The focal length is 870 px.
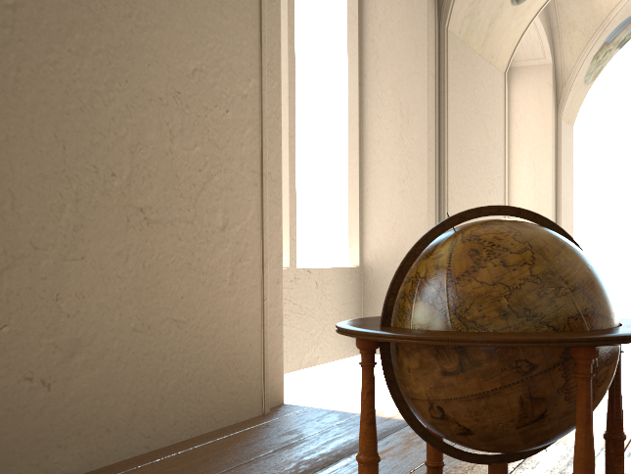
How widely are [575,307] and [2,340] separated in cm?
294

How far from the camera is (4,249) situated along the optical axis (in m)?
4.51

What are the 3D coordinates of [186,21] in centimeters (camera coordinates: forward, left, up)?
(605, 88, 147)

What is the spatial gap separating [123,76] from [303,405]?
10.5 feet

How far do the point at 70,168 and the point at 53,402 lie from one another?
51.8 inches

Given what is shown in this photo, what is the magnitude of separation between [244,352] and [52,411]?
2.07 metres

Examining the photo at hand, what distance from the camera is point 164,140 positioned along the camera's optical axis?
19.0ft

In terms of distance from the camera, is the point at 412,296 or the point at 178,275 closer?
the point at 412,296

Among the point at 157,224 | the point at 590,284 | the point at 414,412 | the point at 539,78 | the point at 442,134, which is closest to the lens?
the point at 590,284

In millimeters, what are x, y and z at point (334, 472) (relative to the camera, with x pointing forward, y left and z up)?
(4960, -108, -1364)

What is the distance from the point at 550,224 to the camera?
11.4ft

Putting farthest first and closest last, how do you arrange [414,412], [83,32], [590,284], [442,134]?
[442,134] → [83,32] → [414,412] → [590,284]

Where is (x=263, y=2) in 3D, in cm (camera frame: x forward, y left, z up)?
(699, 41, 185)

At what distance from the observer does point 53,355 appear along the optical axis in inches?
189

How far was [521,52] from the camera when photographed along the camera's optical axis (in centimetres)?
1805

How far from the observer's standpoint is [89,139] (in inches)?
202

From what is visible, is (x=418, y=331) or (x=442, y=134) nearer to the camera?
(x=418, y=331)

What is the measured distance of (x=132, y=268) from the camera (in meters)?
5.45

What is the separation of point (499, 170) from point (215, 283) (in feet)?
27.4

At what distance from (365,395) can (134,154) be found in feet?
9.46

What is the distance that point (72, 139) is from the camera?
5.00 metres

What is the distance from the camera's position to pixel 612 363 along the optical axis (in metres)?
3.13

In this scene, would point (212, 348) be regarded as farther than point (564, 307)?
Yes
